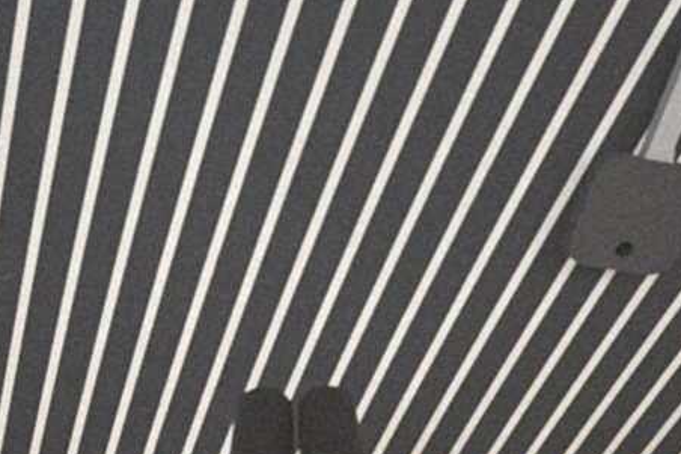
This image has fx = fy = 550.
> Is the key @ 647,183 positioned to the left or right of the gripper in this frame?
right
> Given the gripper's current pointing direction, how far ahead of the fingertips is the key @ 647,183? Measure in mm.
38 mm
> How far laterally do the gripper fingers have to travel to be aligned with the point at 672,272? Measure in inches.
3.7 in to the right
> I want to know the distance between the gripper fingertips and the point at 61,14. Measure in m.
0.092 m
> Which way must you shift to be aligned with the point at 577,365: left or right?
right
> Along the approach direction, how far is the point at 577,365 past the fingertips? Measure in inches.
1.7 in
